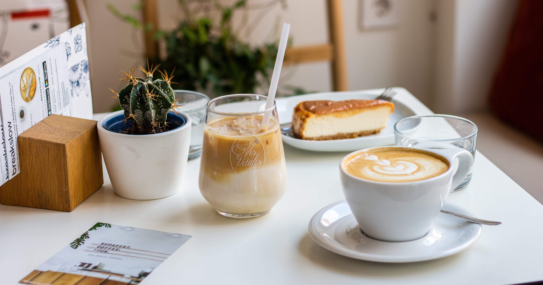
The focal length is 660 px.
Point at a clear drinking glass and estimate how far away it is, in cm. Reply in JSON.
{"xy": [241, 157], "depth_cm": 59.9}
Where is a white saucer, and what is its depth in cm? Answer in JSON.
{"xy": [367, 248], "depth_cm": 55.6}
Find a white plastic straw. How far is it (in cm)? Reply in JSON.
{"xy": [276, 74], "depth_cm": 61.6}
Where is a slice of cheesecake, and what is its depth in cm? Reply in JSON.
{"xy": [340, 118], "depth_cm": 82.4}
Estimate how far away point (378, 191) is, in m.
0.537
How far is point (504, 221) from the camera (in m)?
0.612
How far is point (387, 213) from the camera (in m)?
0.546
